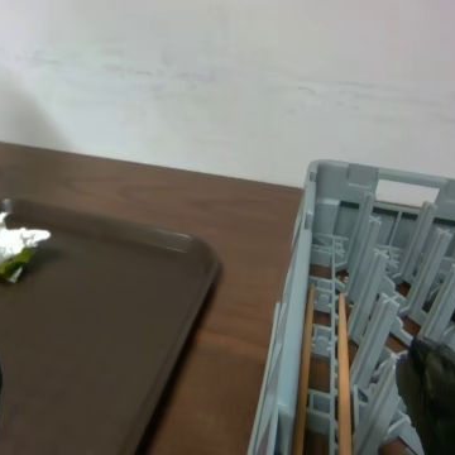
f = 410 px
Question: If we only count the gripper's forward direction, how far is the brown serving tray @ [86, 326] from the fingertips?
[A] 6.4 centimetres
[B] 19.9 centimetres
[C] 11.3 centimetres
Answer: [B]

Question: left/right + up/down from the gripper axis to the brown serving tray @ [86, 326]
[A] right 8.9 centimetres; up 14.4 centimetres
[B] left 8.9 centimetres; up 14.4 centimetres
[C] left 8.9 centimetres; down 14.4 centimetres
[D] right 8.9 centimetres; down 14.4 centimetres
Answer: [C]

